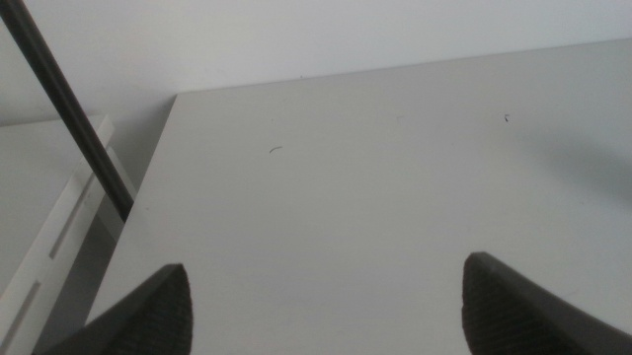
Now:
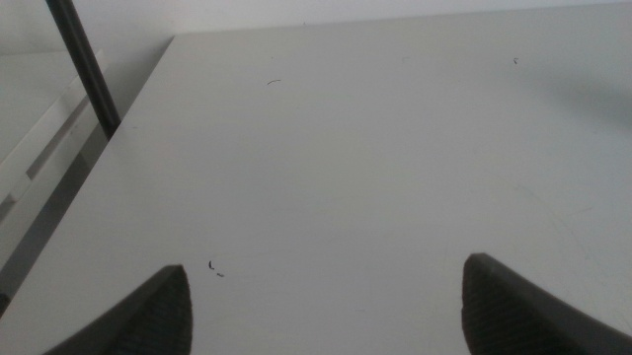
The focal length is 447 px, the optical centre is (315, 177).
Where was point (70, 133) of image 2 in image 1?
[84, 205]
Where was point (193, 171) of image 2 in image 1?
[205, 259]
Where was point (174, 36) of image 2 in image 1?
[176, 96]
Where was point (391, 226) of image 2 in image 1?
[393, 320]
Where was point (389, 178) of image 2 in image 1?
[389, 264]
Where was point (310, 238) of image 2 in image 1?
[319, 336]
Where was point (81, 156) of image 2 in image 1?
[96, 221]
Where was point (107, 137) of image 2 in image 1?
[122, 219]
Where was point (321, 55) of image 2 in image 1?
[319, 115]
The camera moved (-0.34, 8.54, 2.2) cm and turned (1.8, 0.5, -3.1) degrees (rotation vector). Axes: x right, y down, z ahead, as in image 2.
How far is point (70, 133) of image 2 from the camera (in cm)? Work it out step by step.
In image 1: (84, 205)
Lens distortion: small
With the camera's turn undone = (84, 205) rotated by (-1.8, -0.5, 3.1) degrees = (77, 207)
Disparity in y = 207 - 133 = 74 px
Pixels from centre = 207 - 177 = 30 px
Depth = (focal length * move down - pixels from centre * move ahead) / disparity = (447 * 8.54 - 30 * 2.2) / 74 = (3817.38 - 66) / 74 = 3751.38 / 74 = 50.7 cm
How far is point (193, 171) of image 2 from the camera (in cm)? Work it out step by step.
In image 1: (205, 259)
Lens distortion: small
With the camera's turn undone = (205, 259) rotated by (-1.8, -0.5, 3.1) degrees = (195, 268)
Disparity in y = 268 - 171 = 97 px
Pixels from centre = 268 - 177 = 91 px
Depth = (focal length * move down - pixels from centre * move ahead) / disparity = (447 * 8.54 - 91 * 2.2) / 97 = (3817.38 - 200.2) / 97 = 3617.18 / 97 = 37.3 cm
